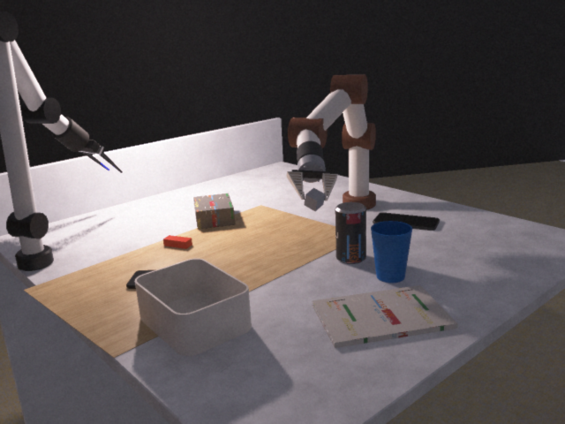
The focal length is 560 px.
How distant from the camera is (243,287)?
979 mm

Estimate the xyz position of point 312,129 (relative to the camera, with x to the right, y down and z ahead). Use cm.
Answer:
(6.9, -19.1, 130.0)

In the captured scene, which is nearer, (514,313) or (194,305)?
(514,313)

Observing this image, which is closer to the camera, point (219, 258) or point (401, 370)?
point (401, 370)

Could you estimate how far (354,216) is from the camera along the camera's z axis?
117.1 centimetres

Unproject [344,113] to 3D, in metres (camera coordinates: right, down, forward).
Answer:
(0.157, -0.248, 1.413)

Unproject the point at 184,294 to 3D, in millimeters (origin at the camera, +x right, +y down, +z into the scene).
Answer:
(-192, 161, 1095)

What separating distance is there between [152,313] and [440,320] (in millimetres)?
495

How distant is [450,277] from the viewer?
1129 mm

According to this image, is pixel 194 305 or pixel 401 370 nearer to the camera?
pixel 401 370

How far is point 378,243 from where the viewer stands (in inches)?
43.12

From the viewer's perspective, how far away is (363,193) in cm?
153.2

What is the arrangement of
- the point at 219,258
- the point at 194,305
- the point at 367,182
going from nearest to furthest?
the point at 194,305, the point at 219,258, the point at 367,182

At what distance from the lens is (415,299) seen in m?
1.03

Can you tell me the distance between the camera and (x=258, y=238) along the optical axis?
4.496 feet

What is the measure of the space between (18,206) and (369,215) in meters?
0.85

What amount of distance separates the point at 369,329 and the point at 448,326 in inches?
5.28

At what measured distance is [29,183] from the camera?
4.027 ft

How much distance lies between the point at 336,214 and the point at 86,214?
0.80m

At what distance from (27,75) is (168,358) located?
2.369ft

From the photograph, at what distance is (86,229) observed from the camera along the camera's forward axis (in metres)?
1.50

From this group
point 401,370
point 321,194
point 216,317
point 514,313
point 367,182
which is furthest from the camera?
point 367,182

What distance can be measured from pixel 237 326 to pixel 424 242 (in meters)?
0.55
